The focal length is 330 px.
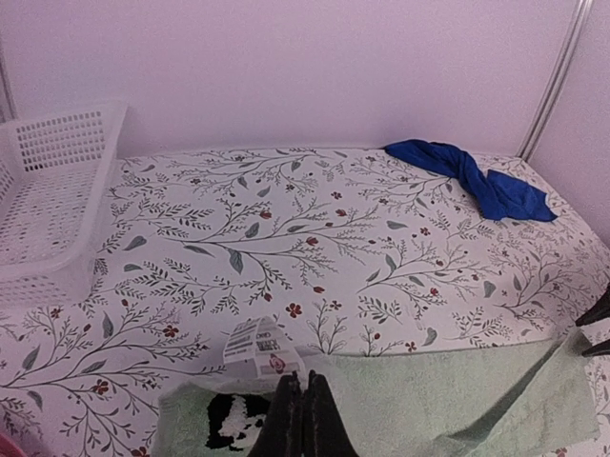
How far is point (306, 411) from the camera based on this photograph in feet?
0.251

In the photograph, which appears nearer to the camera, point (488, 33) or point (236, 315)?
point (236, 315)

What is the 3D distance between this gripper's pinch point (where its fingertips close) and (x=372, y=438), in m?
0.205

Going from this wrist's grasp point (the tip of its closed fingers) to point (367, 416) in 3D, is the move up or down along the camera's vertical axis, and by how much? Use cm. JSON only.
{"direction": "down", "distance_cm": 12.1}

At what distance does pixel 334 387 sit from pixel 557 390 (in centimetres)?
27.9

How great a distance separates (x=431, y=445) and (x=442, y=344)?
0.114 meters

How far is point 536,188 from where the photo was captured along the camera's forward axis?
571 millimetres

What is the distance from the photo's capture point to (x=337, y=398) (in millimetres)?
263

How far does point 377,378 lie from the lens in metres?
0.281

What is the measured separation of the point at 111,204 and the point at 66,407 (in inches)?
11.22

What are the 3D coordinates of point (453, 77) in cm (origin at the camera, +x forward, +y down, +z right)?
(57.0, -29.9, 30.9)

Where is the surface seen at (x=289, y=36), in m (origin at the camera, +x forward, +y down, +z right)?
(0.457, -0.297, -0.020)

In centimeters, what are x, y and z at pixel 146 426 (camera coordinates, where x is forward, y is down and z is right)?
(21.6, 17.1, -13.2)

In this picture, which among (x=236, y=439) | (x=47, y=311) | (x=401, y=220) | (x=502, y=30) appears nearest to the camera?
(x=236, y=439)

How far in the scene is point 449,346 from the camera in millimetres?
313

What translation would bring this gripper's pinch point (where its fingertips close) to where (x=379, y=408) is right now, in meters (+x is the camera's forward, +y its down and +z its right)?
(0.164, 0.117, 0.071)

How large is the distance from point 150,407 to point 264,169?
0.382 m

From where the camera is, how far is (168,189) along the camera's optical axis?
1.463 ft

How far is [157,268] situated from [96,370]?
13.7 cm

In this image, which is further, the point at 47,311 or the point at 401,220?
the point at 401,220

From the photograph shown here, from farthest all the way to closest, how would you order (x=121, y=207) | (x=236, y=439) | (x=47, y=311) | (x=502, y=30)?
(x=502, y=30) → (x=121, y=207) → (x=47, y=311) → (x=236, y=439)

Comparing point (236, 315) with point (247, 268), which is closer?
point (236, 315)

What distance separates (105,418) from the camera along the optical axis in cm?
21.1

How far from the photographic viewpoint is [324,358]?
0.959 ft

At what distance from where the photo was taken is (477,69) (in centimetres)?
56.5

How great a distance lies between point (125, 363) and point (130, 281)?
99 mm

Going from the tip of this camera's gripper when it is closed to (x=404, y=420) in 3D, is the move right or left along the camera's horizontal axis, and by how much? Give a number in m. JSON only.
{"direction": "right", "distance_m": 0.093}
